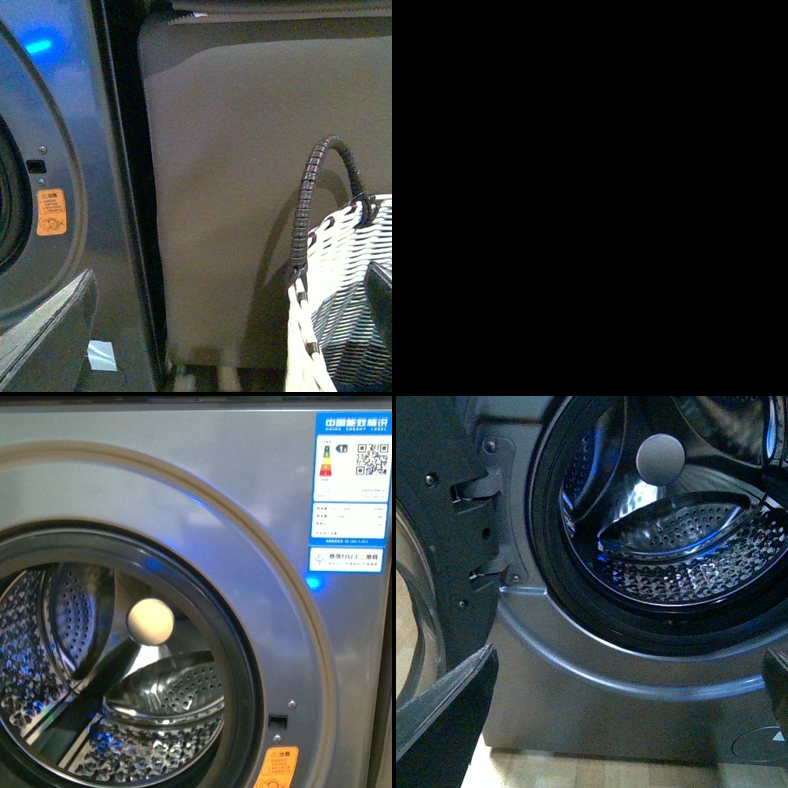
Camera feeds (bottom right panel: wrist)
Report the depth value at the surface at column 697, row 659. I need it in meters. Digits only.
0.467

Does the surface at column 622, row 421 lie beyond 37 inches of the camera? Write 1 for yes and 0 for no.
0

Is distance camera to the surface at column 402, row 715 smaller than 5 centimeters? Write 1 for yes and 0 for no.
0

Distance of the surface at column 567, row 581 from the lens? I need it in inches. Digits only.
17.0

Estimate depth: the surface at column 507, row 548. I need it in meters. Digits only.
0.370

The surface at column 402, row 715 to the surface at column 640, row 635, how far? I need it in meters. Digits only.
0.429

